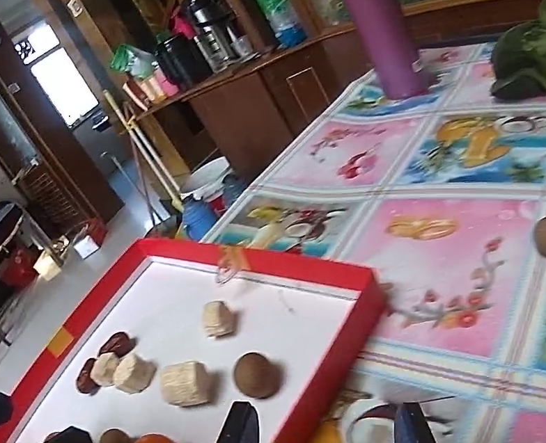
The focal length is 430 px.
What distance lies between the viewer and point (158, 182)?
7.292ft

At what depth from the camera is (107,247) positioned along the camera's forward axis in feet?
10.181

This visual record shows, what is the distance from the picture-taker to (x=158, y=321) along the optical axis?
32.8cm

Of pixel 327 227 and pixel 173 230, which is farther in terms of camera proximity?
pixel 173 230

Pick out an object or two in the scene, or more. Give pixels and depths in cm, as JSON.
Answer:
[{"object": "tray", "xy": [323, 359], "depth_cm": 19.4}]

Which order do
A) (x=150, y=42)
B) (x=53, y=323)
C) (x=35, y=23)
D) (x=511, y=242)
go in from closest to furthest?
(x=511, y=242), (x=150, y=42), (x=53, y=323), (x=35, y=23)

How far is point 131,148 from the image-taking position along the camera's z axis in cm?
218.9

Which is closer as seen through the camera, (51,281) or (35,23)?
(51,281)

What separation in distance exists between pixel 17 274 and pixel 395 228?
13.683 ft

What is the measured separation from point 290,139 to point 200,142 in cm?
80.0

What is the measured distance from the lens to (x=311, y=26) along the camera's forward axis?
4.608 ft

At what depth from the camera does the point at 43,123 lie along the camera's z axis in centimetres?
319.9

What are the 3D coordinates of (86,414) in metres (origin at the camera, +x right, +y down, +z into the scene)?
(-0.146, 0.137, 0.280)

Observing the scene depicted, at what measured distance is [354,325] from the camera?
0.703ft

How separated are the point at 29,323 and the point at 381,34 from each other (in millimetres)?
3218

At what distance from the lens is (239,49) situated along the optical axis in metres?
1.650

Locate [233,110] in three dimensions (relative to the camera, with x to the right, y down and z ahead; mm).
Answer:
(-158, -436, 1633)

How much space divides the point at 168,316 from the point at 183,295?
2.2 centimetres
